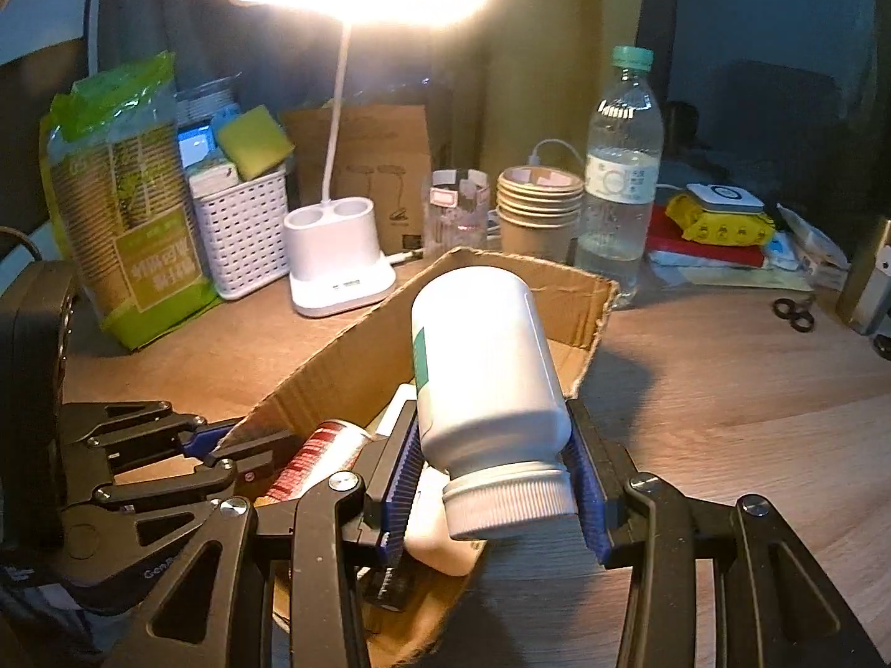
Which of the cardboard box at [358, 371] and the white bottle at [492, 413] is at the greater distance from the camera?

cardboard box

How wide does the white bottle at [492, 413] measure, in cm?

3.8

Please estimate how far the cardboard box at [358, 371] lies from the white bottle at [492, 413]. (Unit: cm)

15.5

